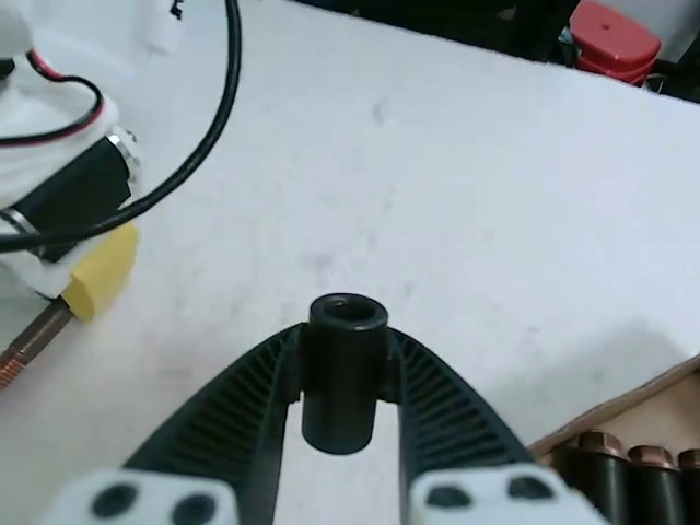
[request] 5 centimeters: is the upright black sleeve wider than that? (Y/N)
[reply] N
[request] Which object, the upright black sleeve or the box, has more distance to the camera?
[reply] box
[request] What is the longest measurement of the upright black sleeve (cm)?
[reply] 4.2
